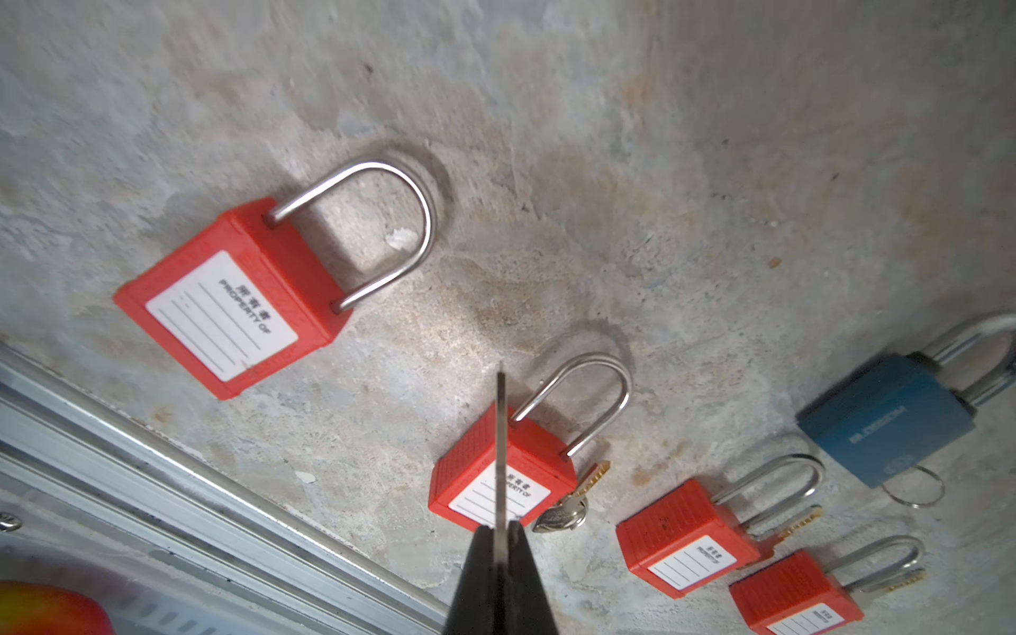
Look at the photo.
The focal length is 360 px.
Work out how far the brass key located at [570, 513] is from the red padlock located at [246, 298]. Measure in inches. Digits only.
6.0
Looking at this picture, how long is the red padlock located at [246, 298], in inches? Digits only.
3.4
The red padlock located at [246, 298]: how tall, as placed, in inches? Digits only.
0.8
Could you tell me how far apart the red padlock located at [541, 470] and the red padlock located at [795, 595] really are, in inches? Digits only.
6.6
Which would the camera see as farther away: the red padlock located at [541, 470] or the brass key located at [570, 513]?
brass key
